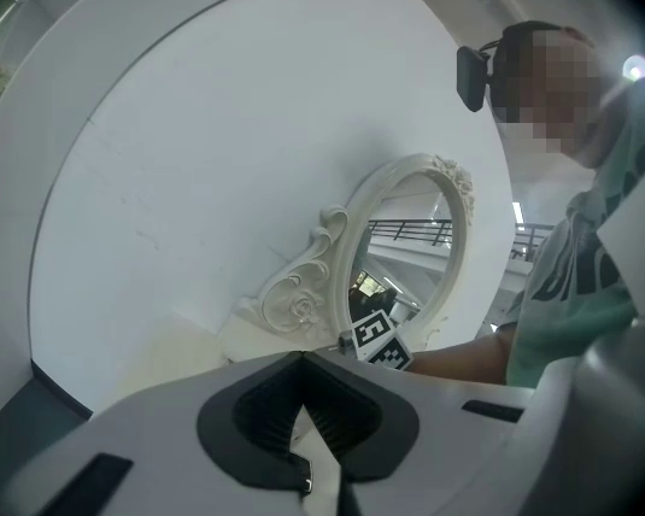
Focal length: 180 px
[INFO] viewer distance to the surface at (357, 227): 0.411 m
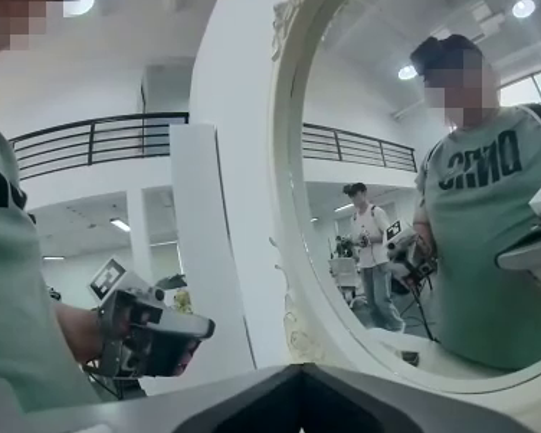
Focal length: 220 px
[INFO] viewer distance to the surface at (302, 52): 0.352 m
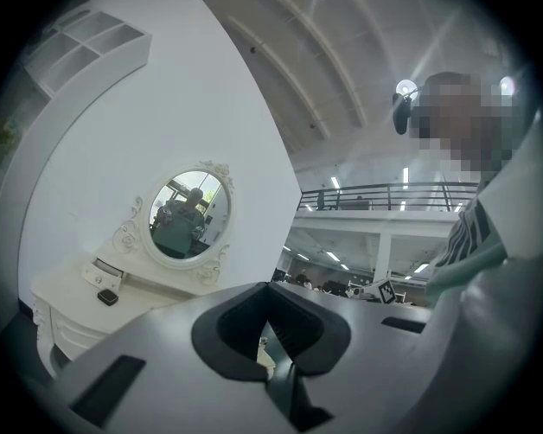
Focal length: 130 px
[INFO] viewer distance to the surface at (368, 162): 3.726 m
